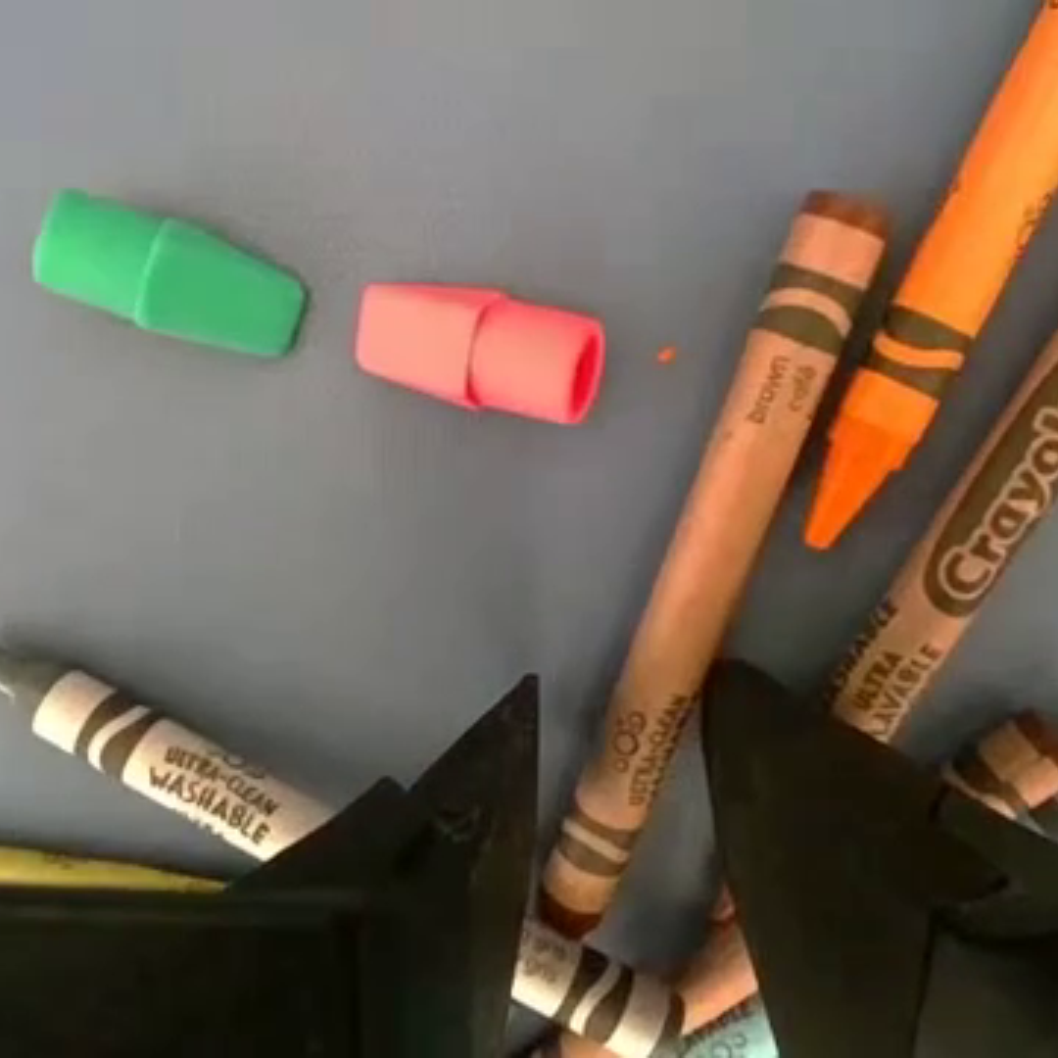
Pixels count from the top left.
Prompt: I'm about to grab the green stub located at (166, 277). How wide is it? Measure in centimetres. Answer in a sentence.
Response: The physical width of the green stub located at (166, 277) comes out to 1.1 cm.

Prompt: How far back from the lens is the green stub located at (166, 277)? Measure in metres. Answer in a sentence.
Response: Measured from the camera, the green stub located at (166, 277) is 0.091 m away.

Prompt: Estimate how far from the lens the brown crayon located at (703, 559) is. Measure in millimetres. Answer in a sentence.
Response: The brown crayon located at (703, 559) has a depth from the camera of 95 mm.

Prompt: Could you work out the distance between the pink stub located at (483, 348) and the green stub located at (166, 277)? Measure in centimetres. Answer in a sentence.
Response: From the pink stub located at (483, 348) to the green stub located at (166, 277) it is 3.1 cm.

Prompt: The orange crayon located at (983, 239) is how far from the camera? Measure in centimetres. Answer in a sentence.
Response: From where the picture was taken, the orange crayon located at (983, 239) is about 8.4 cm away.

